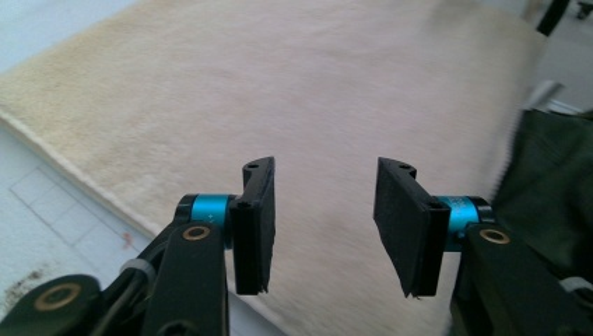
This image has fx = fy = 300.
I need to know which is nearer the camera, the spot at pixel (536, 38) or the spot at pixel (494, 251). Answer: Between the spot at pixel (536, 38) and the spot at pixel (494, 251), the one that comes first in depth is the spot at pixel (494, 251).
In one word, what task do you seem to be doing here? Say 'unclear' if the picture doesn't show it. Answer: Unclear
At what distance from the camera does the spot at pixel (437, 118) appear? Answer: From the viewpoint of this photo, the spot at pixel (437, 118) is 23.2 cm away.
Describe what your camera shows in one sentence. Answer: An open black gripper with blue bands is above a large beige, soft-looking sheet on a pale surface, with dark fabric-like material at the right.
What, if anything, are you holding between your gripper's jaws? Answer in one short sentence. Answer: I'm not holding anything; the jaws are open and empty.
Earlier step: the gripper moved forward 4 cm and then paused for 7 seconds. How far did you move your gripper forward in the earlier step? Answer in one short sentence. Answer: I moved it forward 4 cm.
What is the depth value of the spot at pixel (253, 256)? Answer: The depth of the spot at pixel (253, 256) is 7.7 cm.
